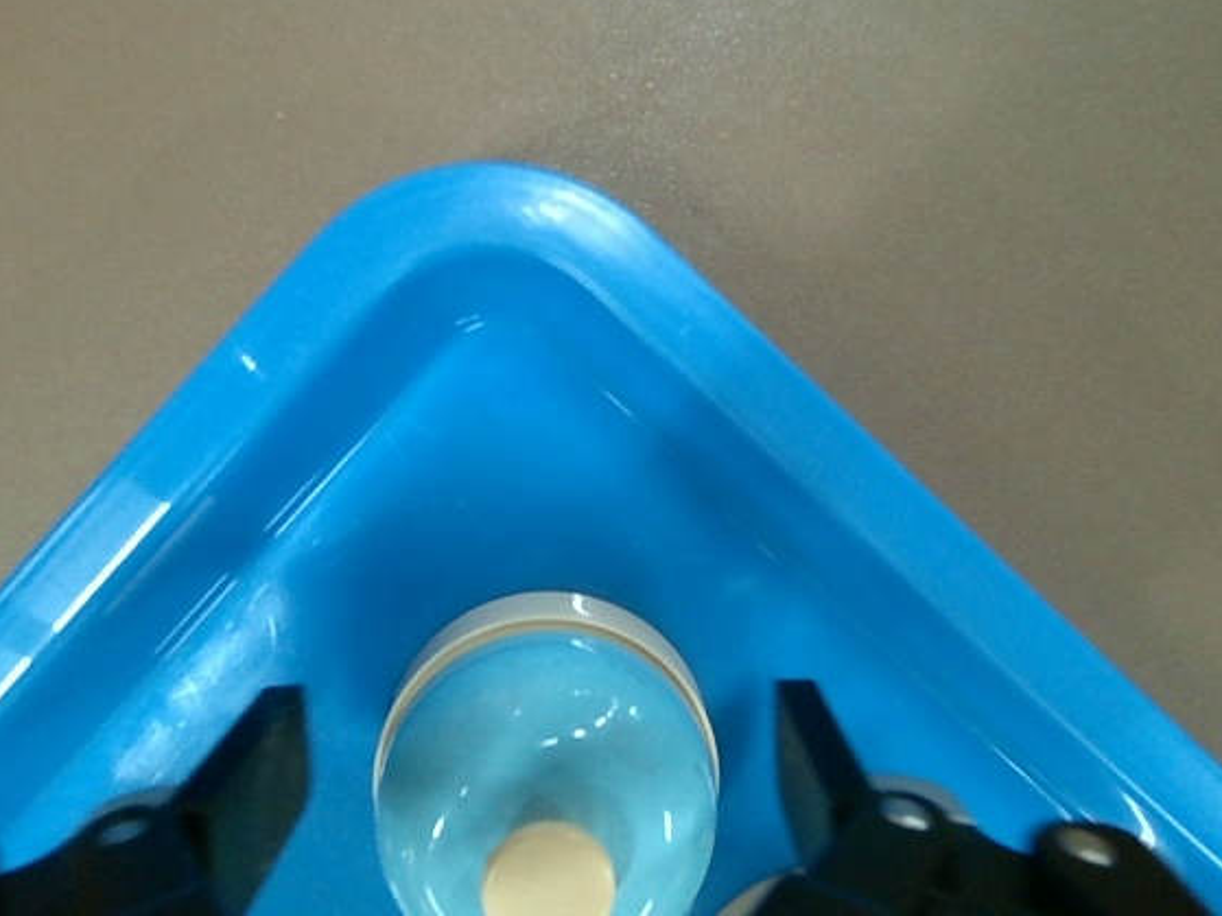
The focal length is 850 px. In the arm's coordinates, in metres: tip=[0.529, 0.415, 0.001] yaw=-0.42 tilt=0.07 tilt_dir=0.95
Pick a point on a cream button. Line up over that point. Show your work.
Cream button: pixel (551, 871)
Where the gripper would land: (541, 702)
Gap right in the image ≈ 0.003 m
Gap up in the image ≈ -0.010 m
Image right, in the arm's axes = (cos(yaw), sin(yaw)) = (cos(-0.42), sin(-0.42)) = (0.913, -0.408)
Image up, in the arm's axes = (-sin(yaw), cos(yaw)) = (0.408, 0.913)
Move = gap right × image right + gap up × image up = 0.003 × (0.913, -0.408) + (-0.010) × (0.408, 0.913) = (-0.001, -0.010) m
Target = tip + move = (0.529, 0.415) + (-0.001, -0.010) = (0.528, 0.405) m
Distance to move = √((-0.001)² + (-0.010)²) = 0.010 m
Lined up before the move (within 0.02 m)? 0.010 < 0.02, so yes
